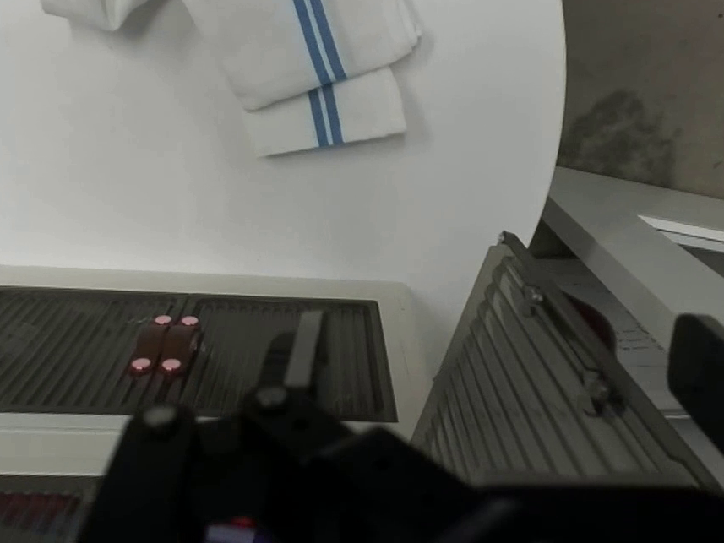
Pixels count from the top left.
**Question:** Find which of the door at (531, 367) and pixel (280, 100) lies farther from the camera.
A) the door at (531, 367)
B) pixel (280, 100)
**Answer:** B

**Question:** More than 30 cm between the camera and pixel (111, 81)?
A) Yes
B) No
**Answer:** A

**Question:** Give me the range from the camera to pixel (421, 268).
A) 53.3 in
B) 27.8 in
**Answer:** B

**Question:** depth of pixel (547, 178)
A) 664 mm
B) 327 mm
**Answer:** A

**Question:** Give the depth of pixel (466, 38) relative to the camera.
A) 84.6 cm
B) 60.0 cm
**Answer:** B

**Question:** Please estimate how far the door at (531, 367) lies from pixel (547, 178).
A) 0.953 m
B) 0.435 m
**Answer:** B

